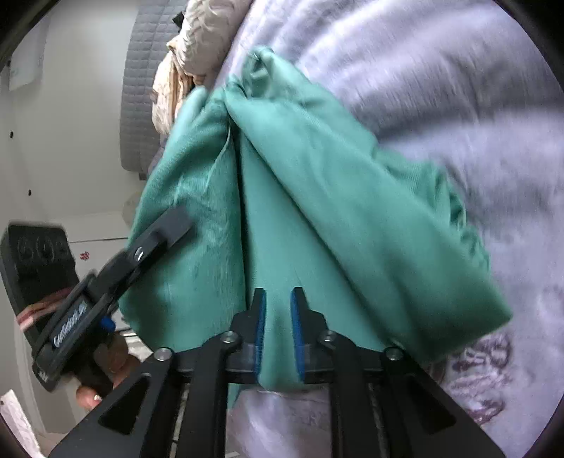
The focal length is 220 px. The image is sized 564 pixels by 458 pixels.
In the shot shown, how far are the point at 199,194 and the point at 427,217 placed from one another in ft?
0.450

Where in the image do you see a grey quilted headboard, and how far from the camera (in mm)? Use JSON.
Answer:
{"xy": [141, 88], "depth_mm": 1151}

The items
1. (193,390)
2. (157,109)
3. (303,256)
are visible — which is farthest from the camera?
(157,109)

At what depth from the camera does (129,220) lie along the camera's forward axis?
6.176 feet

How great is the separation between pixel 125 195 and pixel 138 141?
66.8 centimetres

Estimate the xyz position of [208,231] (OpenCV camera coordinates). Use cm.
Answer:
(-4.7, -0.6, 14.6)

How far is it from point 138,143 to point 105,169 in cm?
47.9

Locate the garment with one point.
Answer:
(317, 197)

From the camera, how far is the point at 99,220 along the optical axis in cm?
185.4

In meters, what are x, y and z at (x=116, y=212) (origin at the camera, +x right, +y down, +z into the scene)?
(-1.823, -0.317, 1.977)

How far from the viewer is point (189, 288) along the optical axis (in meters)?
0.142

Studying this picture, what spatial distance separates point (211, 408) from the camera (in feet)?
0.142

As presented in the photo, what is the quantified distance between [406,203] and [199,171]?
0.445 feet

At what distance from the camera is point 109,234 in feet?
5.997

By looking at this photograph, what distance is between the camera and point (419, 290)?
0.079 metres

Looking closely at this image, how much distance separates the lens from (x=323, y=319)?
0.090 m

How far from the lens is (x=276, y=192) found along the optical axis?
14.3cm

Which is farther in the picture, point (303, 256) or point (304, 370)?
point (303, 256)

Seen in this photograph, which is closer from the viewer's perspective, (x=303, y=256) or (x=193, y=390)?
(x=193, y=390)
